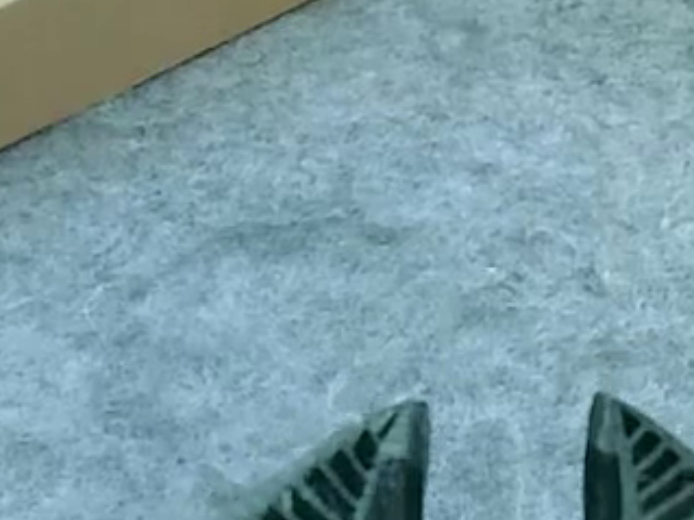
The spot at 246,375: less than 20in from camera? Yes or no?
yes
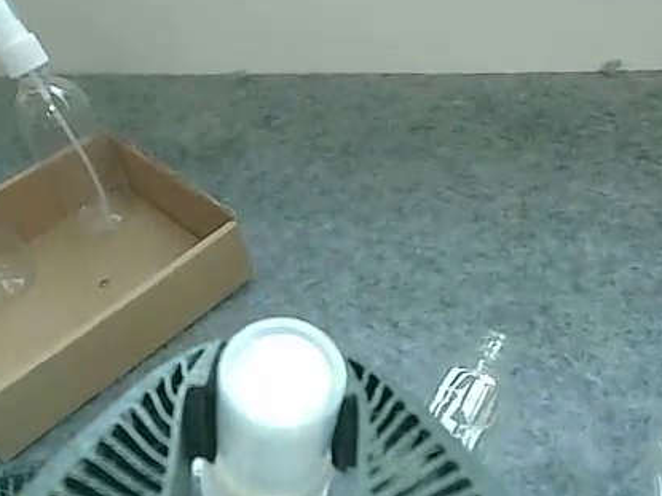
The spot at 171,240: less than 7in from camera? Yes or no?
no
